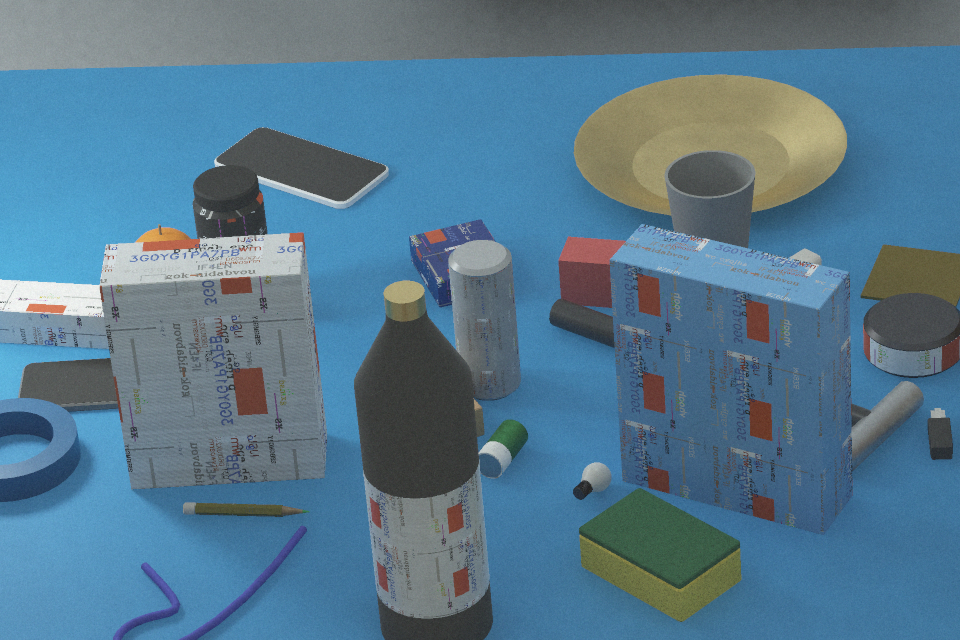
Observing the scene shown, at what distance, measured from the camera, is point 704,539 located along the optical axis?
2.71 metres

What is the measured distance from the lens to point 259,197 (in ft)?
9.93

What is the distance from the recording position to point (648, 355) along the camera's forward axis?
9.035 ft

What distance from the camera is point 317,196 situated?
127.09 inches

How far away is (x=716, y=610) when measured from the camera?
269.6cm

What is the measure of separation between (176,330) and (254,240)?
9.7 centimetres

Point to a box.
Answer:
(215, 360)

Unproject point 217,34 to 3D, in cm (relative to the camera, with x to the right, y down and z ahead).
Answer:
(-37.3, -40.6, 492.6)

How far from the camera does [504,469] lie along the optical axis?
2851 mm

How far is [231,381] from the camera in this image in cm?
281.9

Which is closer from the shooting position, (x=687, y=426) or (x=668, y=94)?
(x=687, y=426)

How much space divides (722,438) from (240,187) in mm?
516

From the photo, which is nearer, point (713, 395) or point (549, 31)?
point (713, 395)

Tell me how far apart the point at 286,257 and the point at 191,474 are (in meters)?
0.22

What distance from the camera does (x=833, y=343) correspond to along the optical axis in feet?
8.81

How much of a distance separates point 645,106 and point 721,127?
0.08m

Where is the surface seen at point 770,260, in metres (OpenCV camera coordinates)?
(0.226, -0.046, 2.702)
